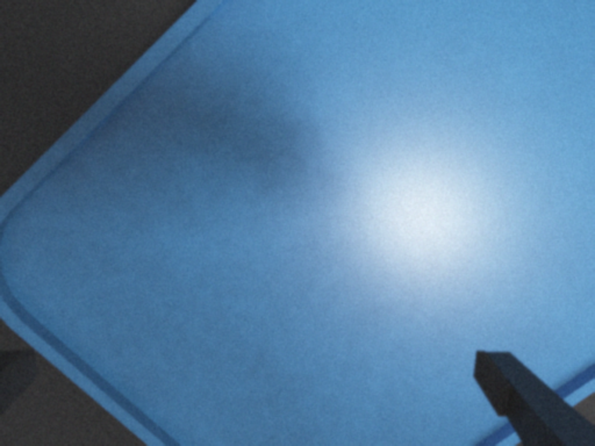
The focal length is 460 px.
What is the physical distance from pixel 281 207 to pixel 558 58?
0.136m

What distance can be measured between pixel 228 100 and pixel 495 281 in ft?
0.501

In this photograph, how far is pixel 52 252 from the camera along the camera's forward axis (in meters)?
0.218

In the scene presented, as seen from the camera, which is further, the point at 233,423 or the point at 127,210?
the point at 233,423

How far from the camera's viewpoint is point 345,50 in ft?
0.643

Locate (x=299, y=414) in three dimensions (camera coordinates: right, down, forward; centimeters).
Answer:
(0.1, 10.1, 24.4)

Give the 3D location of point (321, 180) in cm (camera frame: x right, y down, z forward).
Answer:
(1.1, -1.9, 21.1)

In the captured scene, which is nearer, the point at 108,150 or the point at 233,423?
the point at 108,150

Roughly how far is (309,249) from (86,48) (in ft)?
0.430

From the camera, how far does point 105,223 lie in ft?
0.704

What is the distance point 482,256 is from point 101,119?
0.601 ft

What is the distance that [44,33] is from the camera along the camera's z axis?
0.195 m

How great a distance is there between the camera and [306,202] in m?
0.214

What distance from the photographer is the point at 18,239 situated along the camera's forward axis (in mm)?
216

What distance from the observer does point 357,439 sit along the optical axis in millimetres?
249

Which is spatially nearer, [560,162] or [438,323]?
[560,162]

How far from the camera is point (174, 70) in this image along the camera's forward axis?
19.7 centimetres
